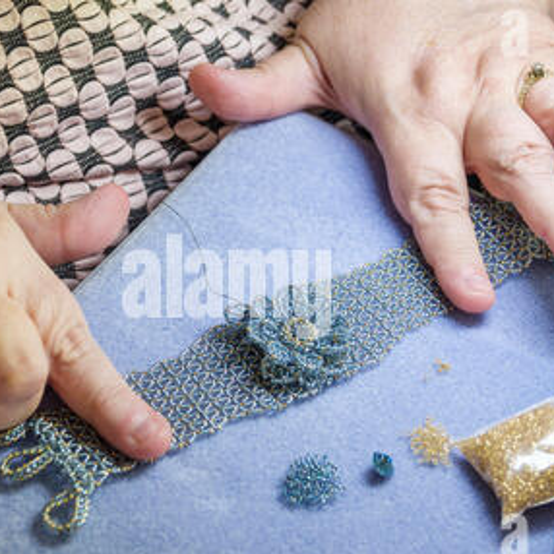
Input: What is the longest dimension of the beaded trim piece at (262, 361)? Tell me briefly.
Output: Probably 15.8cm.
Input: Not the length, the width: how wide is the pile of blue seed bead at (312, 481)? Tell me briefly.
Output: Something like 1.5cm.
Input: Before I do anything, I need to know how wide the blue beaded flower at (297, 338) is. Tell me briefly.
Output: Around 2.9cm, I'd say.
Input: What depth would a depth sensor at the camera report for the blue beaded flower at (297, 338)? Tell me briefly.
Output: Looks like 32.3cm.
